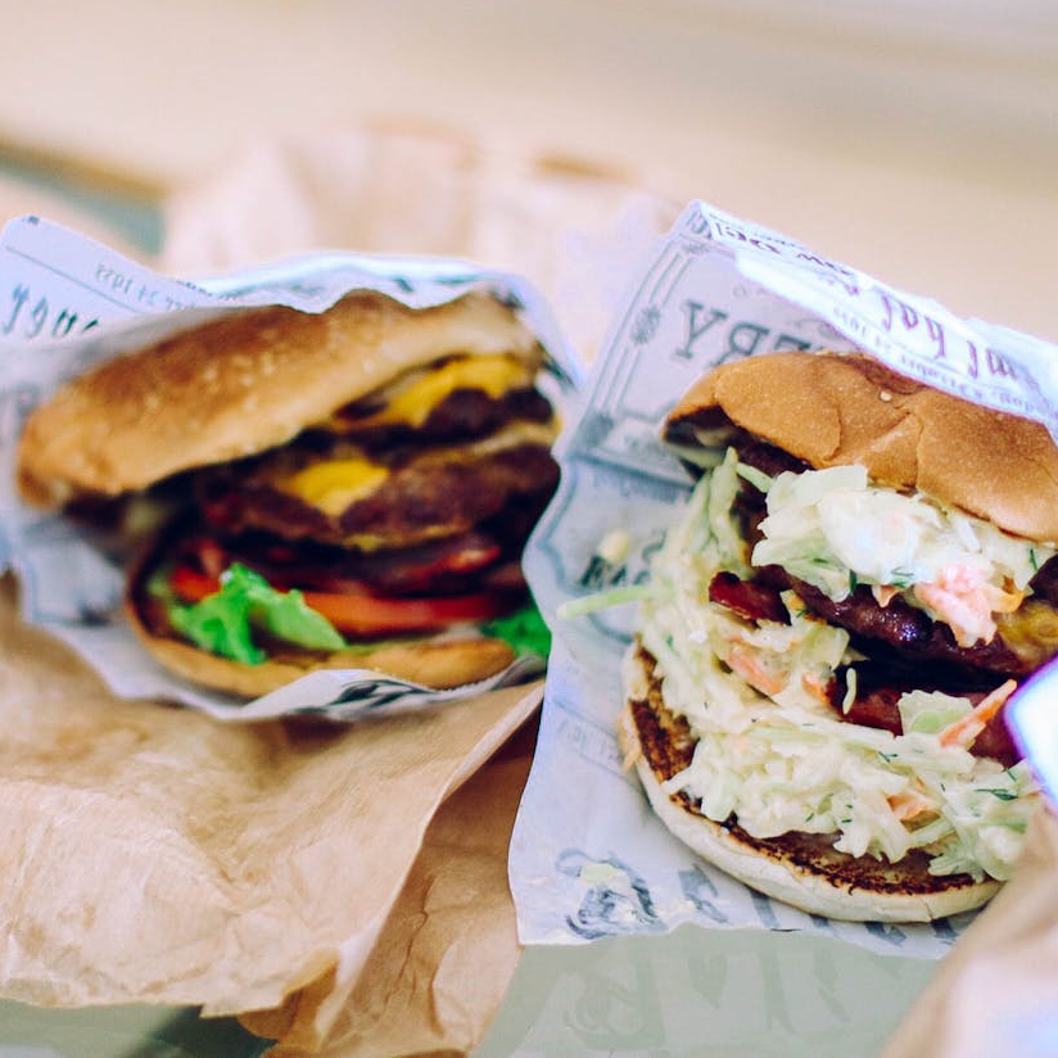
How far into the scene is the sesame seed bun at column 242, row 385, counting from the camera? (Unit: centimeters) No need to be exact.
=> 31 cm
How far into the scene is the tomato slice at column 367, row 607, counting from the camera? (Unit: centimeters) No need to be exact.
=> 31 cm
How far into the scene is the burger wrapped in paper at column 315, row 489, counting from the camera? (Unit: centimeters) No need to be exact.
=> 31 cm
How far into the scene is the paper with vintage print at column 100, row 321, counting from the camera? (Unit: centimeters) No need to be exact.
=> 31 cm
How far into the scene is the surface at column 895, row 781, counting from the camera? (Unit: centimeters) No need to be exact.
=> 25 cm
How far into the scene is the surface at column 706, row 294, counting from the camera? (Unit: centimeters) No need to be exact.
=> 30 cm
